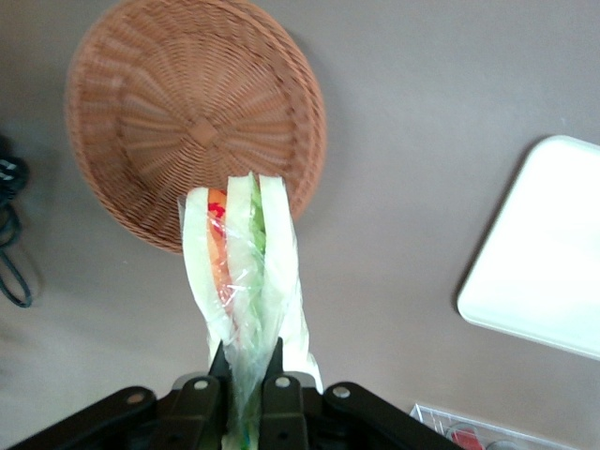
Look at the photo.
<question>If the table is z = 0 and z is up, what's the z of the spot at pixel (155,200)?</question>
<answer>Its height is 1.6 cm.</answer>
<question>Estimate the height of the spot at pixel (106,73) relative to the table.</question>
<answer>It's 3.3 cm up.</answer>
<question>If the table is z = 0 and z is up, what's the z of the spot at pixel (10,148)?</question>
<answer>Its height is 0.0 cm.</answer>
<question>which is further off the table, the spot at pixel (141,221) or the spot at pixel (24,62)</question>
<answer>The spot at pixel (141,221) is higher.</answer>
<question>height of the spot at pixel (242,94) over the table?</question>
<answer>It's 1.7 cm up.</answer>
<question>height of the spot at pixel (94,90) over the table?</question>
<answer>Its height is 3.9 cm.</answer>
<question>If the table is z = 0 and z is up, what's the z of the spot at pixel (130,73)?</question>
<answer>It's 1.7 cm up.</answer>
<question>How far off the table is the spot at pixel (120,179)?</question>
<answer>Its height is 3.0 cm.</answer>
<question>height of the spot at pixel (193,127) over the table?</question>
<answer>It's 1.6 cm up.</answer>
